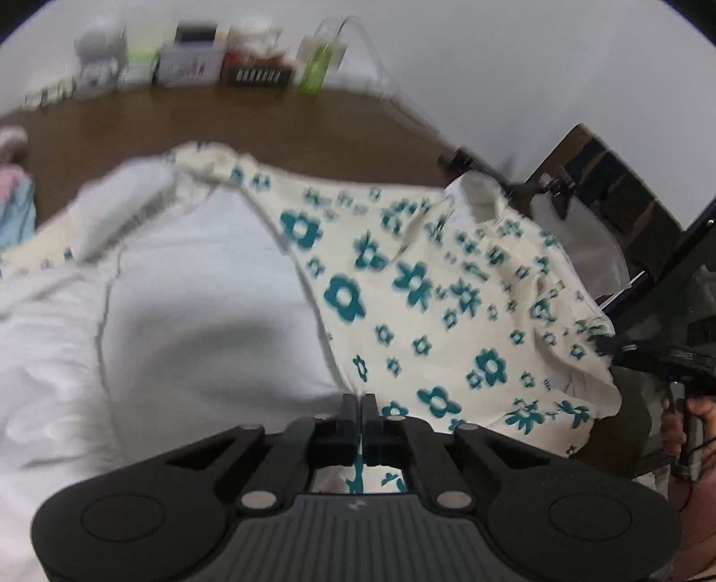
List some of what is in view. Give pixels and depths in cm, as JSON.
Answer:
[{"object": "green bottle", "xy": [313, 67], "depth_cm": 42.5}, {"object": "chair", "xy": [618, 179], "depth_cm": 59.1}, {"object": "brown table", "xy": [179, 121], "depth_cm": 28.9}]

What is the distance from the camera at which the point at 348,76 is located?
19.33 inches

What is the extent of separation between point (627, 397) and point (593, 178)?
2.049 ft

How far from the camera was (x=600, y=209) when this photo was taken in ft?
2.091

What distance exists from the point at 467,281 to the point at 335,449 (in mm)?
202

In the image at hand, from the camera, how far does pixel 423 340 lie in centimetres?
20.7

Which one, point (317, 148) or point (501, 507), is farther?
point (317, 148)

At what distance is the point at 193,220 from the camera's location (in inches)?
7.80

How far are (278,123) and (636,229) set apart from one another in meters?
0.788

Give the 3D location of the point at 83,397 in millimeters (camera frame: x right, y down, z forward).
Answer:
(-128, 33, 115)

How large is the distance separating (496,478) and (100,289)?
0.201 meters

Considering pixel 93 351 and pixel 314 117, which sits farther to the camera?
pixel 314 117

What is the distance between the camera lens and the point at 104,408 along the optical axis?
0.390 ft

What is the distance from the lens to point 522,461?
7.6 cm

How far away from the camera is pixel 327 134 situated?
364mm

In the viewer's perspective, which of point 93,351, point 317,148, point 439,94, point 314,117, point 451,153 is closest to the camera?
point 93,351

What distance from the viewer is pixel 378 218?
257mm

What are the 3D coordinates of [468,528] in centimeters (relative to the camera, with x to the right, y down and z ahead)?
(2.0, 3.7, 5.1)
